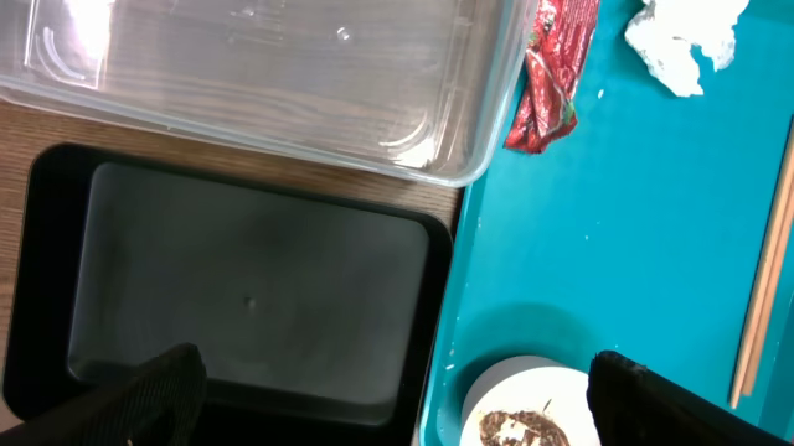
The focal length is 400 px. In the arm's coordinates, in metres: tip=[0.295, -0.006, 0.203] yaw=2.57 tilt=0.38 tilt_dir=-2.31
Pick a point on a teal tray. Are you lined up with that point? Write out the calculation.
Teal tray: pixel (611, 231)
Spot straight below the gripper: (377, 246)
Error right in the picture: about 0.182 m
Error up in the picture: about 0.014 m
Picture right, in the arm's axes = (cos(yaw), sin(yaw)) = (cos(2.57), sin(2.57)) = (-0.841, 0.541)
Picture up, in the arm's axes = (-sin(yaw), cos(yaw)) = (-0.541, -0.841)
Move = error right * picture right + error up * picture up = 0.182 * (-0.841, 0.541) + 0.014 * (-0.541, -0.841) = (-0.161, 0.087) m
Goal = tip + move = (0.295, -0.006) + (-0.161, 0.087) = (0.134, 0.081) m
Distance to move = sqrt((-0.161)^2 + 0.087^2) = 0.183 m
Lined up (within 0.02 m)? 0.183 >= 0.02, so no
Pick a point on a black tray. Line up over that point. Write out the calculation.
Black tray: pixel (274, 274)
Spot straight below the gripper: (377, 246)
Error right in the picture: about -0.076 m
Error up in the picture: about -0.022 m
Picture right, in the arm's axes = (cos(yaw), sin(yaw)) = (cos(2.57), sin(2.57)) = (-0.841, 0.541)
Picture up, in the arm's axes = (-sin(yaw), cos(yaw)) = (-0.541, -0.841)
Move = error right * picture right + error up * picture up = -0.076 * (-0.841, 0.541) + (-0.022) * (-0.541, -0.841) = (0.076, -0.023) m
Goal = tip + move = (0.295, -0.006) + (0.076, -0.023) = (0.371, -0.029) m
Distance to move = sqrt(0.076^2 + (-0.023)^2) = 0.079 m
Lined up already (within 0.02 m)? 0.079 >= 0.02, so no
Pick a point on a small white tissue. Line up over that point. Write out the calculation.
Small white tissue: pixel (676, 24)
Spot straight below the gripper: (377, 246)
Error right in the picture: about 0.200 m
Error up in the picture: about 0.158 m
Picture right, in the arm's axes = (cos(yaw), sin(yaw)) = (cos(2.57), sin(2.57)) = (-0.841, 0.541)
Picture up, in the arm's axes = (-sin(yaw), cos(yaw)) = (-0.541, -0.841)
Move = error right * picture right + error up * picture up = 0.200 * (-0.841, 0.541) + 0.158 * (-0.541, -0.841) = (-0.254, -0.025) m
Goal = tip + move = (0.295, -0.006) + (-0.254, -0.025) = (0.041, -0.031) m
Distance to move = sqrt((-0.254)^2 + (-0.025)^2) = 0.255 m
Lined up already (within 0.02 m)? 0.255 >= 0.02, so no
